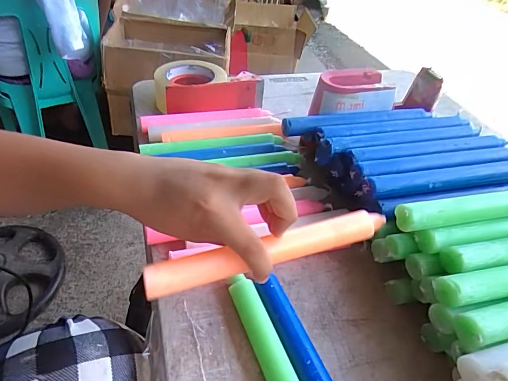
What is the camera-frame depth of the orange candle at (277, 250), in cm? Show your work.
Edges: (144, 284), (385, 218)
Physical span parallel to the image plane ≈ 19.5 cm
Apparent span = √((385 − 144)² + (284 − 218)²) = 250 px
Focal length ≈ 350 px
Distance from the camera = focal length × physical span / apparent span = 350 × 19.5 / 250 = 27.3 cm
